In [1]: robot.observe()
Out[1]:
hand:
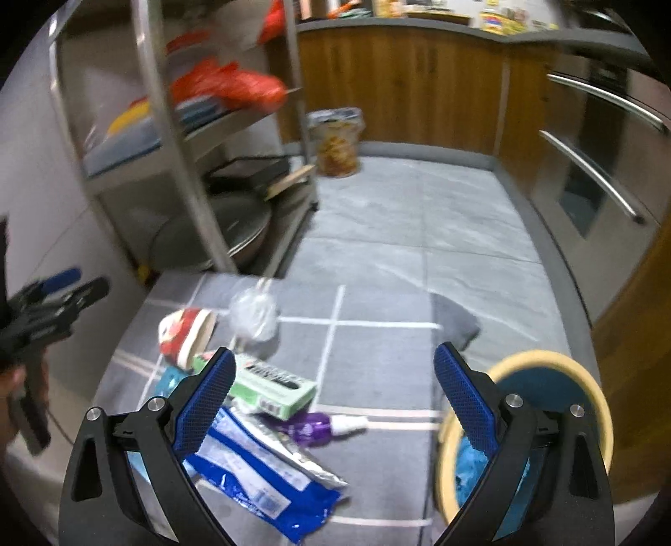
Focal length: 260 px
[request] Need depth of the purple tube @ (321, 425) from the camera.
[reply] 0.227 metres
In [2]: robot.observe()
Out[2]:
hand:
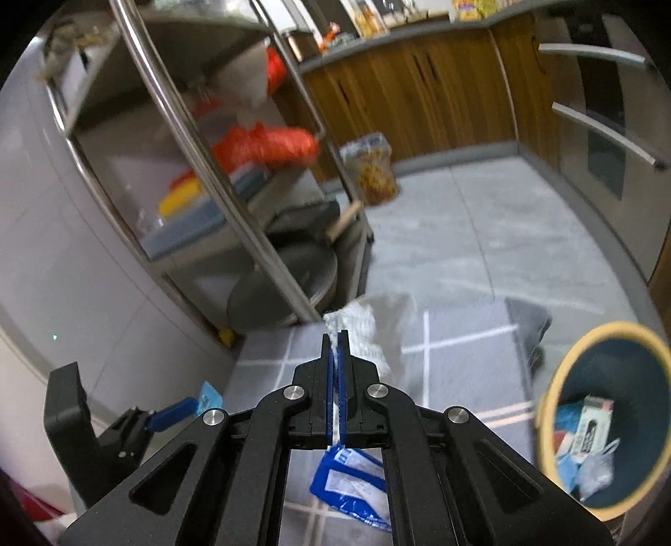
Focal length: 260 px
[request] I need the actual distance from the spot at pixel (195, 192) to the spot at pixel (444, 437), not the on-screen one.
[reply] 0.480 metres
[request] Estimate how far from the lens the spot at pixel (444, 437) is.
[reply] 0.061 metres
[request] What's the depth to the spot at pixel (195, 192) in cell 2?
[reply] 0.395 metres
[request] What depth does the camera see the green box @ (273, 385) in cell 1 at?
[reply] 0.242 metres
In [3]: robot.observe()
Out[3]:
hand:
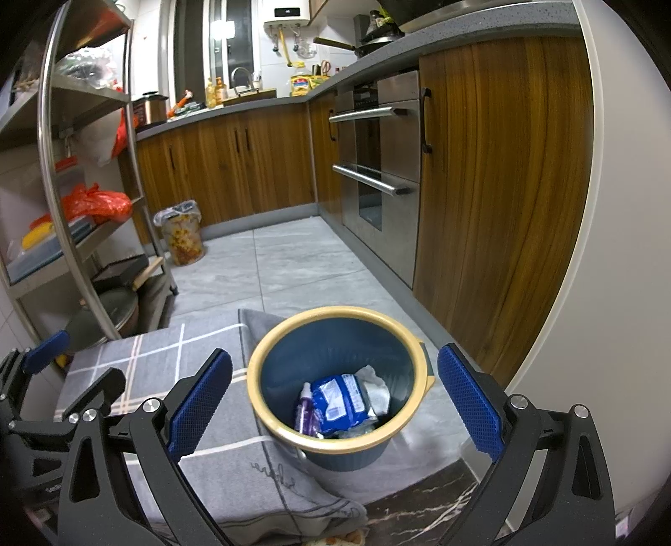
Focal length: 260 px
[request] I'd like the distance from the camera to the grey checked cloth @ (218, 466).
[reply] 0.243 metres
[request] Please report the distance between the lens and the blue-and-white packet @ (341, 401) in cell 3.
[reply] 0.442 metres
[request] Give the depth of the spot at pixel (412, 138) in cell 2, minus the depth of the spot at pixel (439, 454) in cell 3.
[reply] 0.758 metres
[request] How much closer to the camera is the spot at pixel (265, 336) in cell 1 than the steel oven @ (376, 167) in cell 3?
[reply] 0.459 metres
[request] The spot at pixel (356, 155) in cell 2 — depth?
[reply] 1.035 metres
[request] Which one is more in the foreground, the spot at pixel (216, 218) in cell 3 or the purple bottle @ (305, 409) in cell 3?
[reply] The purple bottle @ (305, 409) in cell 3
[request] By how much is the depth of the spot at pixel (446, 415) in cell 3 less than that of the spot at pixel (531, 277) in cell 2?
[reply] 0.080 metres
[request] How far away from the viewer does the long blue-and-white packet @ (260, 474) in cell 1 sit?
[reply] 0.185 metres
